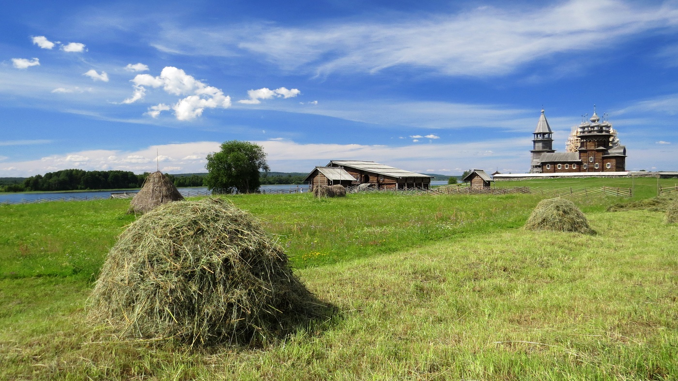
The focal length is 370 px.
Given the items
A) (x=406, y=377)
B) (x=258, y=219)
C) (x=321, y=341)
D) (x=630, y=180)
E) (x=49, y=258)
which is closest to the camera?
(x=406, y=377)

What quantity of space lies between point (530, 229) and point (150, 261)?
50.0 ft

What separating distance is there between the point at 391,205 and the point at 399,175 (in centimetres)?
2479

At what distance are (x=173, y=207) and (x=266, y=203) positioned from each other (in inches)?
1066

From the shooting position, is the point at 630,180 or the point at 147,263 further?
the point at 630,180

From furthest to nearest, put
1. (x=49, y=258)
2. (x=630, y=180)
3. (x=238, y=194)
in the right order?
1. (x=630, y=180)
2. (x=238, y=194)
3. (x=49, y=258)

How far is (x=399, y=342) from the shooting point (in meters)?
5.27

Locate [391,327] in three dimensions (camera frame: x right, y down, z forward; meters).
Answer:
(0.85, 2.20, 5.88)

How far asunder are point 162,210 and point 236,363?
9.39ft

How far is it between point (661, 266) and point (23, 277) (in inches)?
645

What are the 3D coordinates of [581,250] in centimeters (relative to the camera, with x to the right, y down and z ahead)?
(774, 191, 1165)

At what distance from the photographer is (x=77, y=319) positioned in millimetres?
6098

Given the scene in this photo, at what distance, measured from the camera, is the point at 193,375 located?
4.52 m

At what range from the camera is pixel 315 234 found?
15977mm

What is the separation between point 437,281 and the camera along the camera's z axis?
8.59m

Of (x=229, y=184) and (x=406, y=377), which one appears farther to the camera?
(x=229, y=184)

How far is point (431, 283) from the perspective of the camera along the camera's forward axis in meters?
8.34

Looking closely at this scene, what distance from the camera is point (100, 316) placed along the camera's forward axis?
18.7 ft

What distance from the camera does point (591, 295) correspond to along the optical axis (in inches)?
277

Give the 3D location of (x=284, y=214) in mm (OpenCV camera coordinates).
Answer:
(-3446, 1518, 22922)

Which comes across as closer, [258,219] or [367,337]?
[367,337]

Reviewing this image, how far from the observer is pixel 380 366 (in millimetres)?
4527

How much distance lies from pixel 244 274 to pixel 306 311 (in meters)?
1.42
